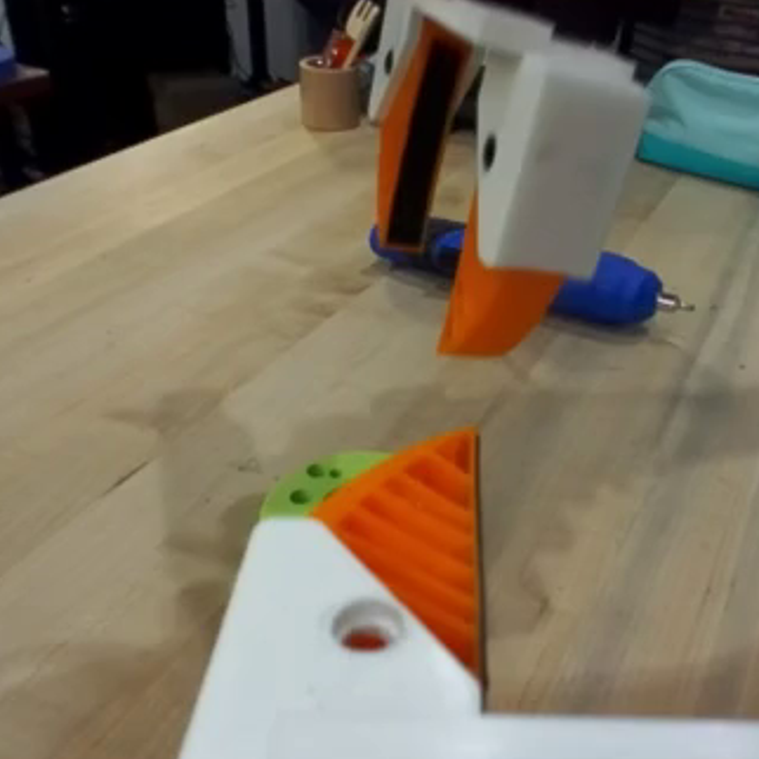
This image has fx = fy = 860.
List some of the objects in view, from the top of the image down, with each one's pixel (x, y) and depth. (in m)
- brown cup: [331, 102], 0.848 m
- blue electric screwdriver: [621, 291], 0.554 m
- green plastic object: [298, 493], 0.390 m

